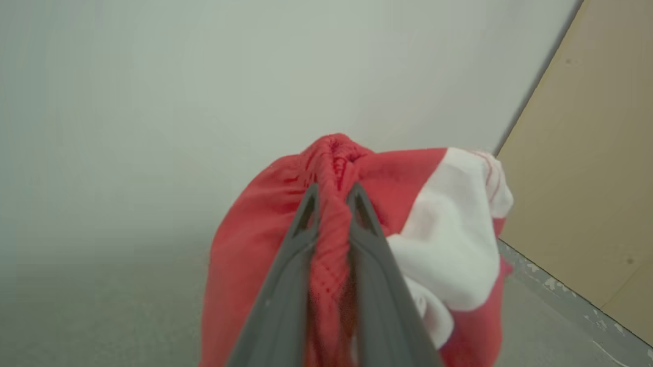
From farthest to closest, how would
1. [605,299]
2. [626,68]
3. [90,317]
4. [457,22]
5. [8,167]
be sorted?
[605,299] > [626,68] > [457,22] > [8,167] > [90,317]

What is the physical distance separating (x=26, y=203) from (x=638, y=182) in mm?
1147

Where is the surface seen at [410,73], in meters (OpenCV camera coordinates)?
(0.169, -0.220, 0.595)

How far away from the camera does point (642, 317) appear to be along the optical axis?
2.176 feet

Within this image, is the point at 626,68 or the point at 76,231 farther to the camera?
the point at 626,68

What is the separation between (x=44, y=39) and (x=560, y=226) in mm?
1103

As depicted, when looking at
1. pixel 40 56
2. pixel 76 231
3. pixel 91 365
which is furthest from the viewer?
pixel 76 231

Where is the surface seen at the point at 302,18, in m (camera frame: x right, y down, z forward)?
(-0.036, -0.249, 0.449)

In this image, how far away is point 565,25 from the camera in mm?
761

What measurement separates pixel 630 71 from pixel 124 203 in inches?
42.51

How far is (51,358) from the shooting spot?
0.21m

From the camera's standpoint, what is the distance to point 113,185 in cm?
39.5

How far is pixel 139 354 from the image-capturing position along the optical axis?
0.773 ft

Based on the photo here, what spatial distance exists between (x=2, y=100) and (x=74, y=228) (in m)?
0.18

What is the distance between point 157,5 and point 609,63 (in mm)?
961

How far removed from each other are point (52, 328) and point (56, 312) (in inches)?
0.69

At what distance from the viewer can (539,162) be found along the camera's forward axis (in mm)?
846

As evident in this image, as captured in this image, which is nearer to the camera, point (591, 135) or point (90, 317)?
point (90, 317)

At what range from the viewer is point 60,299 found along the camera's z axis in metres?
0.26

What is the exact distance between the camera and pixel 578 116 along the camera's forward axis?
0.76 m

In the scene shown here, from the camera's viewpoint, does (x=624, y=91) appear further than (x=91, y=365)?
Yes

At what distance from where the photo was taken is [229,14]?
38.2cm

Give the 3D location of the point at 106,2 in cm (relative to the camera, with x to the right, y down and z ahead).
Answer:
(-22.8, -18.8, 30.1)
